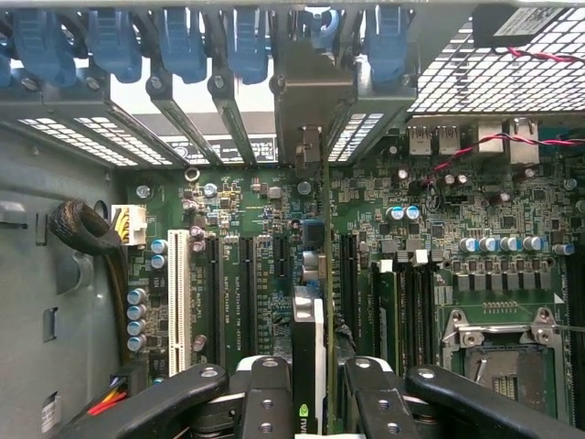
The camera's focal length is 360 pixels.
From the camera's point of view, is the motherboard at [457, 209] more than 100 mm away? True or false?
True.
Nearer to camera: pixel [155, 256], or pixel [341, 129]?
Pixel [341, 129].
What's the camera's distance to pixel [154, 364]?
215 mm.
camera to pixel [404, 335] distance pls
219 mm.
depth check: pixel [239, 144] vs pixel [567, 57], which is farther
Pixel [239, 144].
If you measured straight from the motherboard at [457, 209] to pixel [210, 32] with a ruler, what would you get?
182 mm.
